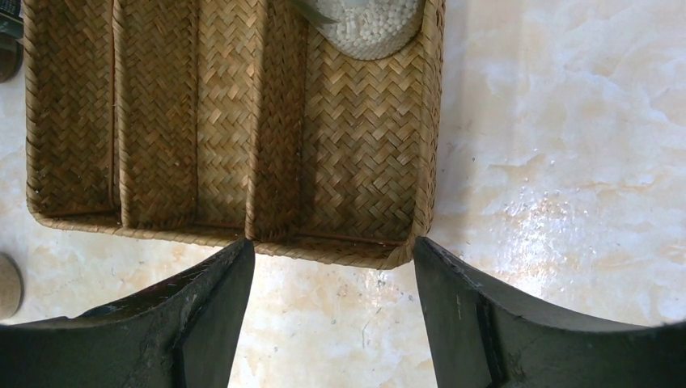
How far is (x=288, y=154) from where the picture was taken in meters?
0.209

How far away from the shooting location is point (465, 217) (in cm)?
20.4

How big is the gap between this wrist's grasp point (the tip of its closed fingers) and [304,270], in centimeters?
9.6

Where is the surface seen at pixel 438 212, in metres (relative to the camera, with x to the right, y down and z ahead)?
(0.056, 0.010, 0.209)

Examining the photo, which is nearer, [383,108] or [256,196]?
[256,196]

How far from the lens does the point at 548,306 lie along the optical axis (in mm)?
79

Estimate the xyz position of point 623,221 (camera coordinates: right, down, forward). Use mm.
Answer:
(146, 13, 181)

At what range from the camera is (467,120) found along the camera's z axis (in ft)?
0.659

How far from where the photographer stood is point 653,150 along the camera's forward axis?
6.89 inches

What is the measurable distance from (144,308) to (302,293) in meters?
0.171

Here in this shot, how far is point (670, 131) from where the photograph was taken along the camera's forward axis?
173 millimetres

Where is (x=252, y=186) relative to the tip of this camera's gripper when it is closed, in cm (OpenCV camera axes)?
(-4.1, -2.5, 2.5)

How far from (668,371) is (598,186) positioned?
0.176 metres

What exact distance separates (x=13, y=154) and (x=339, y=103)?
1.033 feet

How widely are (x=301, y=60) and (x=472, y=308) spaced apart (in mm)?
182

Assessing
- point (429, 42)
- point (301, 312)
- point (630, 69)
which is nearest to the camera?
point (429, 42)

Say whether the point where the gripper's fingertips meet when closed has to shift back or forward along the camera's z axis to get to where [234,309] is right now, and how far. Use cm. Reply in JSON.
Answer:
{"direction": "back", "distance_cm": 3.0}

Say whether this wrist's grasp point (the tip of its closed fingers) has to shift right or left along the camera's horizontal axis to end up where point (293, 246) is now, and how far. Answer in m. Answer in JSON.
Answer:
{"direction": "left", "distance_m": 0.021}

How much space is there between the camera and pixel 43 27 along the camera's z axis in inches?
8.87

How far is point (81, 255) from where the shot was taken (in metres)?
0.301

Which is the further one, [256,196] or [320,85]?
[320,85]

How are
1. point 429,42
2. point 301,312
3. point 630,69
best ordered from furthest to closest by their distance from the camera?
point 301,312 > point 630,69 > point 429,42

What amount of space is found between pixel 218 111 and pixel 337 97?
89mm

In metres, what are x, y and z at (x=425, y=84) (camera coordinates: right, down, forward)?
(0.035, -0.047, 0.147)

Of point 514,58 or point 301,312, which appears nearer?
point 514,58

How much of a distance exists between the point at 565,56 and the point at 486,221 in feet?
0.320

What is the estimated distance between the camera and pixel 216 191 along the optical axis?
0.825ft
